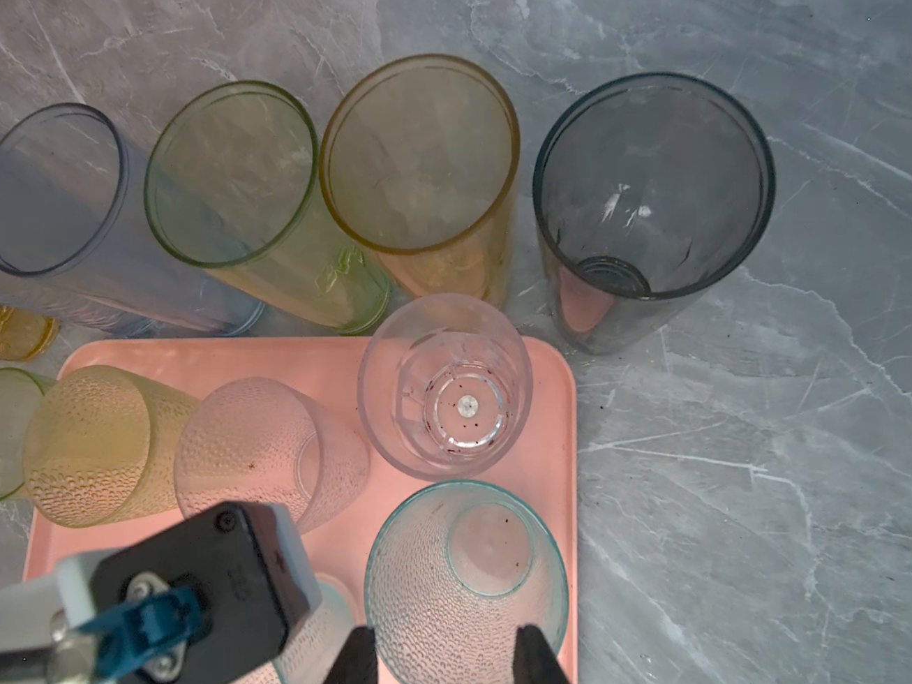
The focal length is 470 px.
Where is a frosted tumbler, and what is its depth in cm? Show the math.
Position in the image: (466, 574)
Edges: (393, 674), (535, 513)
Apparent size = sqrt((535 - 393)^2 + (674 - 513)^2) = 215 px
Real size ≈ 7.9 cm
Distance = focal length * real size / apparent size = 470 * 7.9 / 215 = 17.3 cm
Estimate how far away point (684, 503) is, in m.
0.279
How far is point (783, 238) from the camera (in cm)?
29.4
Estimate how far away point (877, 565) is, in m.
0.257
